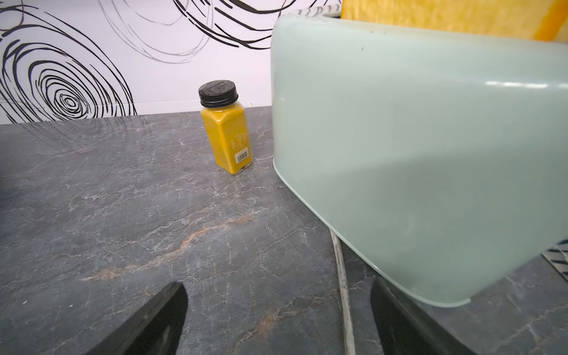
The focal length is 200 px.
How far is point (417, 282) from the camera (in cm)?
14.3
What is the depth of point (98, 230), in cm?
23.1
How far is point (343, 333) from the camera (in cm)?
15.2
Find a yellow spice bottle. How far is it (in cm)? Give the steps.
Pixel: (223, 111)
Edges: (207, 132), (246, 121)
Span in pixels = sqrt((246 - 207)^2 + (132 - 121)^2) = 41 px
True span ≈ 5.1 cm
Depth = focal length * true span / span in pixels = 200 * 5.1 / 41 = 24.9 cm
